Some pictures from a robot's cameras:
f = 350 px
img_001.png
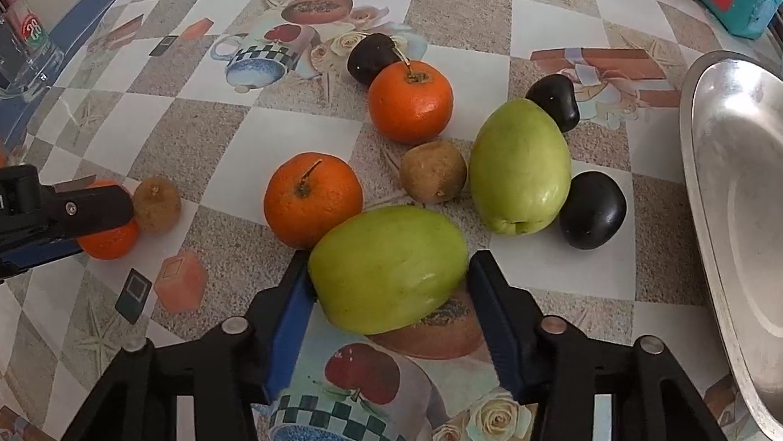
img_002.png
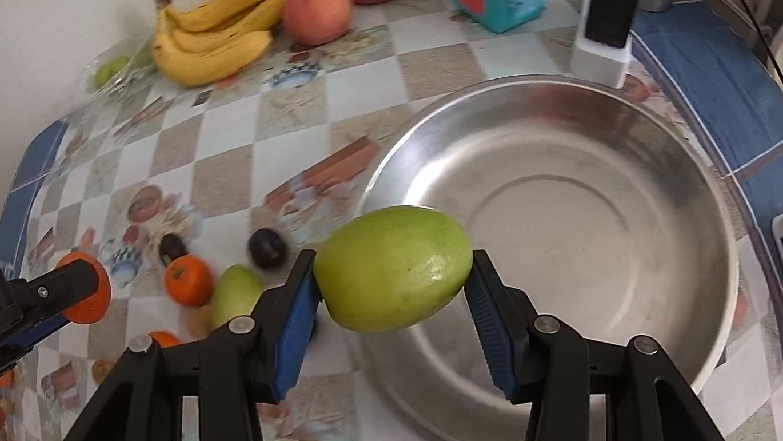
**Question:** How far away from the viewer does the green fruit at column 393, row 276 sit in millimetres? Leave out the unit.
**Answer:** 93

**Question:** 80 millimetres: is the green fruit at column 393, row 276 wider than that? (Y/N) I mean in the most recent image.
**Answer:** N

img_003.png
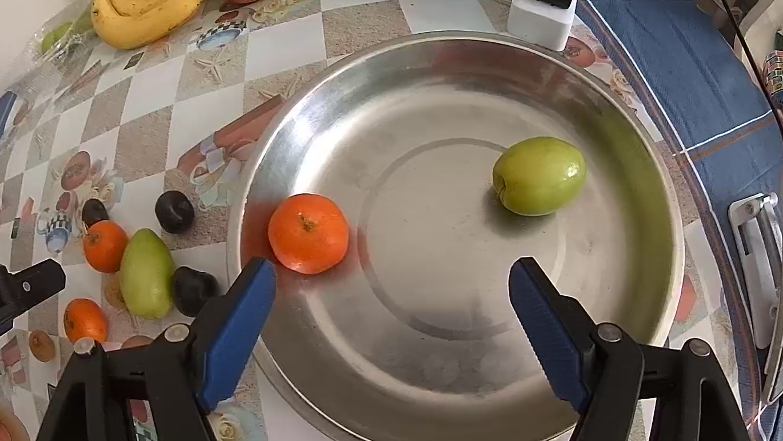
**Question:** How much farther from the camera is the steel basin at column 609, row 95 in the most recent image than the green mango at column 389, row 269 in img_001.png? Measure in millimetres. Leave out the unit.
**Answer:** 79

